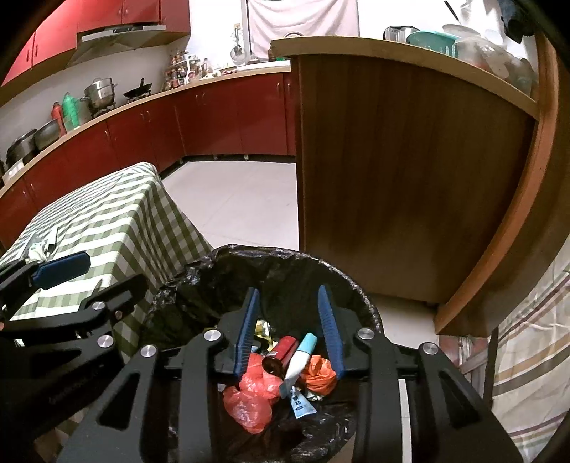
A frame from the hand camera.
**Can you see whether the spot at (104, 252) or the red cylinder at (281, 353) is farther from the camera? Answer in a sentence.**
The more distant is the red cylinder at (281, 353).

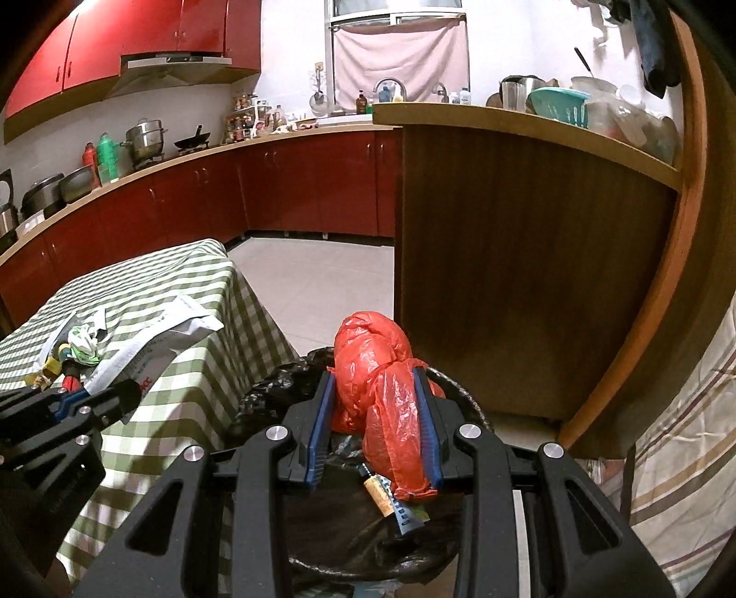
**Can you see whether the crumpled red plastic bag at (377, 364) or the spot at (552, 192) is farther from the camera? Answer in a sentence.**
The more distant is the spot at (552, 192).

